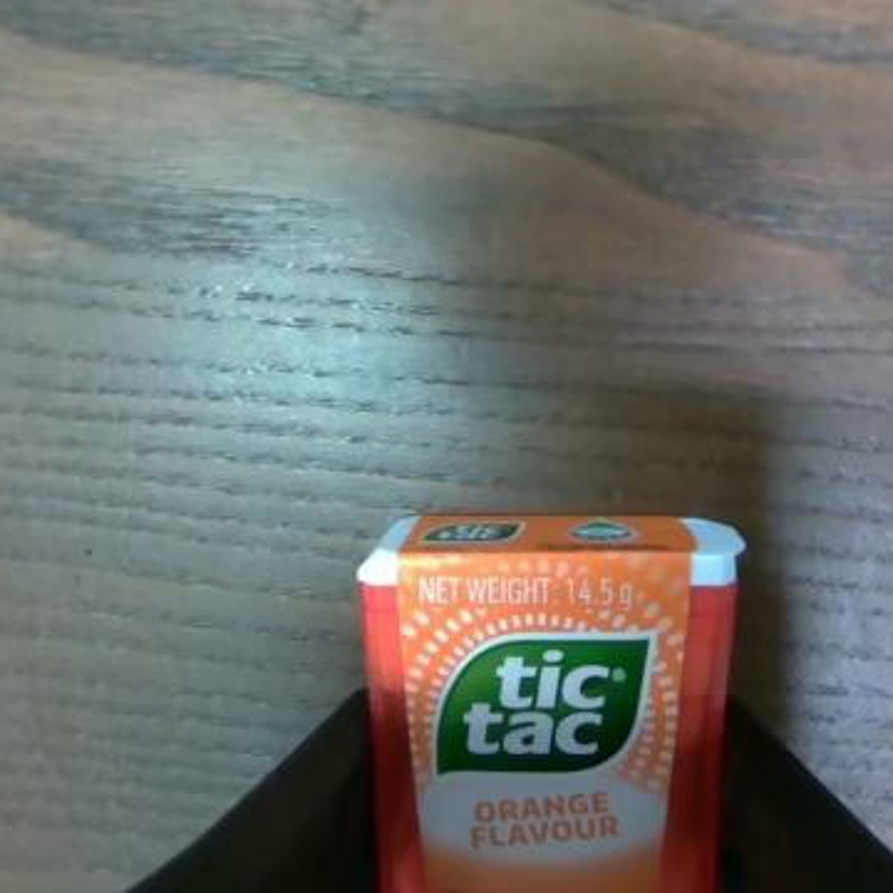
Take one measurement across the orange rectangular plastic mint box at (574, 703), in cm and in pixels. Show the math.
Real span ~ 3.4 cm
Edge pixels: (373, 703), (723, 703)
Span in the image = 723 - 373 = 350 px
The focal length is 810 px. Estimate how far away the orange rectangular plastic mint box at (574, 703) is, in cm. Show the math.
Depth = focal length * real span / span in the image = 810 * 3.4 / 350 = 7.9 cm
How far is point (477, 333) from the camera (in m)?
0.088
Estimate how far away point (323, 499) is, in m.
0.091
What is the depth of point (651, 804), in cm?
7.9
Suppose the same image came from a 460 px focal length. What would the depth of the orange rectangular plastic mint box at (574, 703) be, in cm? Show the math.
Depth = focal length * real span / span in the image = 460 * 3.4 / 350 = 4.5 cm
